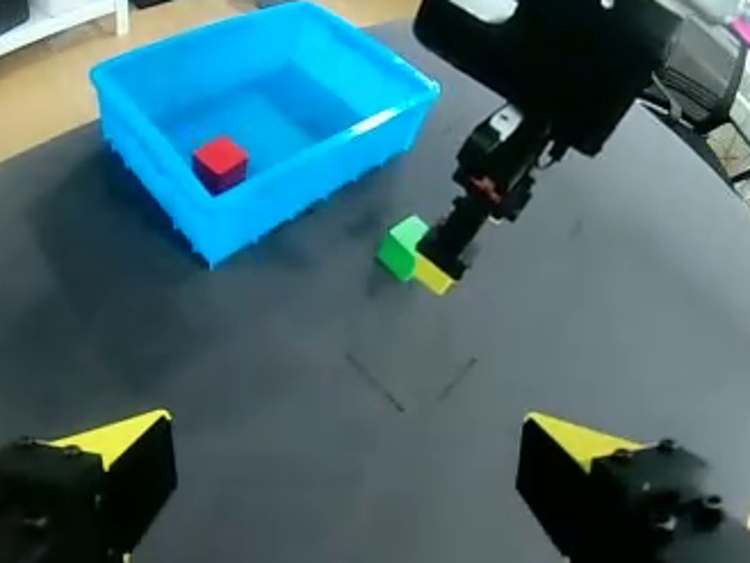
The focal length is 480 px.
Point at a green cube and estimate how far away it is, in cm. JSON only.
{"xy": [397, 251], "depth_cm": 33.1}
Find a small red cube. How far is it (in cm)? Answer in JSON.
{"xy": [219, 160], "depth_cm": 32.1}
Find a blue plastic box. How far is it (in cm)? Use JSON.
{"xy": [311, 96], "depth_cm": 43.5}
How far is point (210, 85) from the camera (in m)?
0.395
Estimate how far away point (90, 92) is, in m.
1.374
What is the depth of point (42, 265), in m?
0.279
